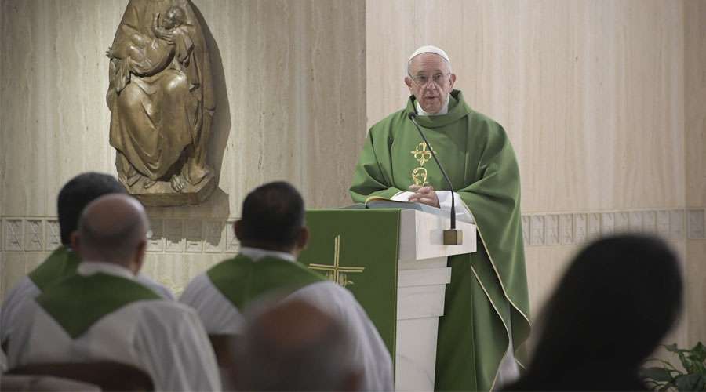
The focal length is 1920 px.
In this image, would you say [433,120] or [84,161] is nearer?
[433,120]

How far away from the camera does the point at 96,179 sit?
5969 millimetres

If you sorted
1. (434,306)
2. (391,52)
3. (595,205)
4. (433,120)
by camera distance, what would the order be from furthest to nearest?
(595,205) → (391,52) → (433,120) → (434,306)

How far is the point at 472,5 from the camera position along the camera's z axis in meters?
15.9

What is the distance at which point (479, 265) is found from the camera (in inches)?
409

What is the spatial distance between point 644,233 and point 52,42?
13489 millimetres

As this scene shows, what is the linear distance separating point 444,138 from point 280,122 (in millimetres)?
3974

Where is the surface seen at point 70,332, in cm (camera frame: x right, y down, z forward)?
(-70, 34, 474)

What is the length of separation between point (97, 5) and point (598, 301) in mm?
13337

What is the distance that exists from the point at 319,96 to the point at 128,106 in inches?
71.1

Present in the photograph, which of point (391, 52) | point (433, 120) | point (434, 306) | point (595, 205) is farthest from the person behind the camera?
point (595, 205)

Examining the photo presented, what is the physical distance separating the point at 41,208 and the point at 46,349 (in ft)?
40.3

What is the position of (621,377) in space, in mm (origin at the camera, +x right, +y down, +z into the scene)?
(504, 341, 3609)

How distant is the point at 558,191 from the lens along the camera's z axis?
1678 cm

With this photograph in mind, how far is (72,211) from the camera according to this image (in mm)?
5891

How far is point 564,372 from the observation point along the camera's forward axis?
3590mm

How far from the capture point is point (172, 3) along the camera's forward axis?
15.2 metres

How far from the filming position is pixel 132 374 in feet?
15.2

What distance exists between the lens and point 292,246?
222 inches

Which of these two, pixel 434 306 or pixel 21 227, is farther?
pixel 21 227

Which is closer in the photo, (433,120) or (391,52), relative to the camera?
(433,120)

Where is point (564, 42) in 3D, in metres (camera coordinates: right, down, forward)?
(1.84, -1.34, 16.78)

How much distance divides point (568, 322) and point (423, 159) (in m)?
7.60
